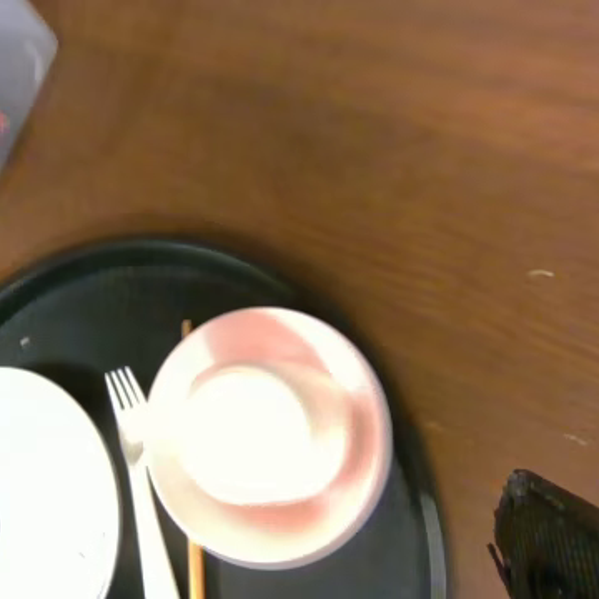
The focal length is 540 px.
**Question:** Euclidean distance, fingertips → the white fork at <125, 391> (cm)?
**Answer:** The separation between the fingertips and the white fork at <125, 391> measures 25.5 cm.

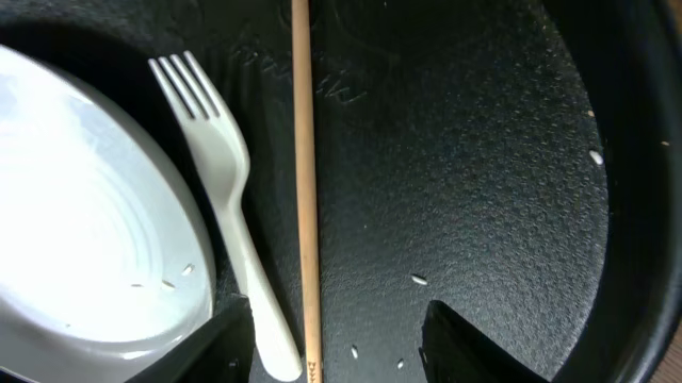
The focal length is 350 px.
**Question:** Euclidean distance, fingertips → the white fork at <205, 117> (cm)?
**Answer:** The separation between the fingertips and the white fork at <205, 117> measures 9.0 cm.

